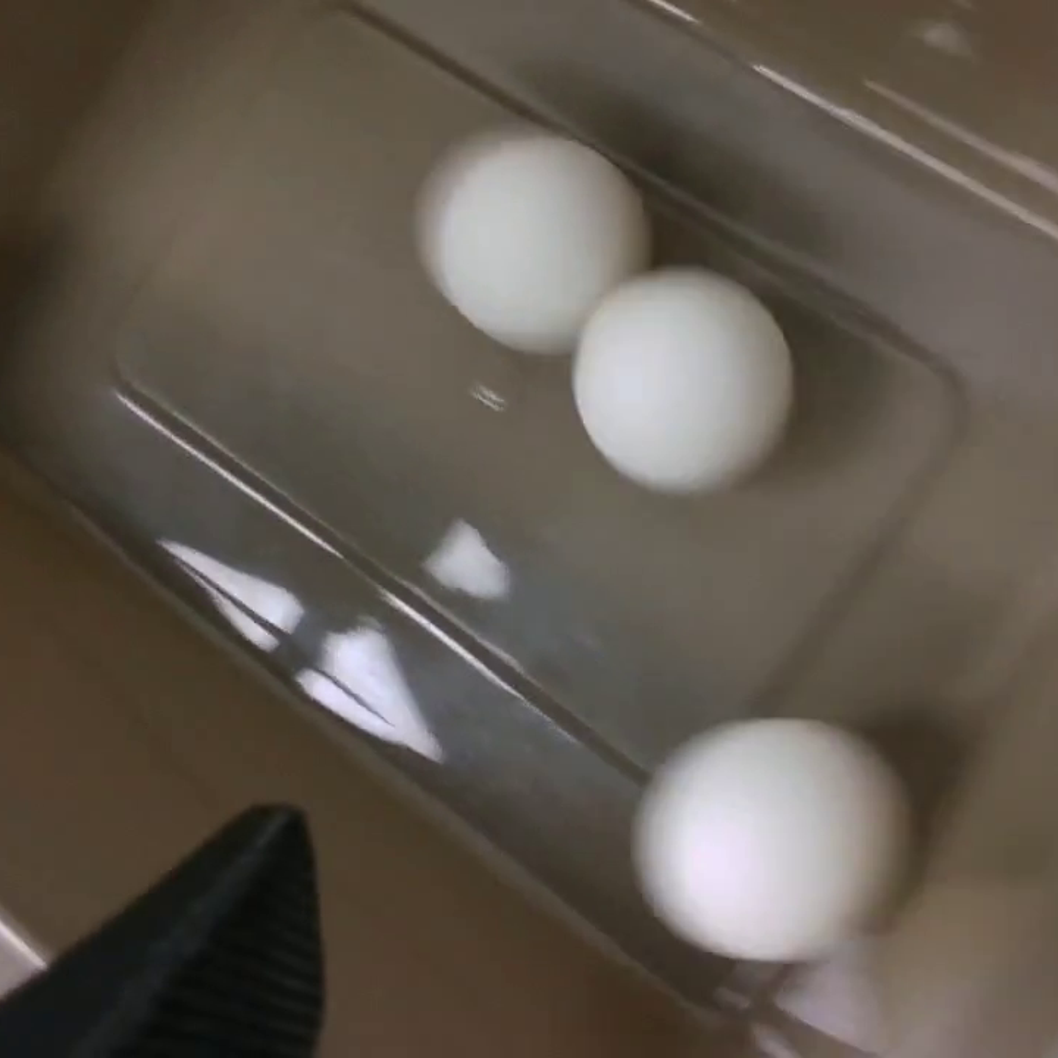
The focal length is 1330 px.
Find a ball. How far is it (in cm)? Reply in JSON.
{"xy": [772, 835], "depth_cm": 22.7}
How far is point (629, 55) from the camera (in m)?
0.285
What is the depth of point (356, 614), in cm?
29.5
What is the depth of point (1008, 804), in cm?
25.4
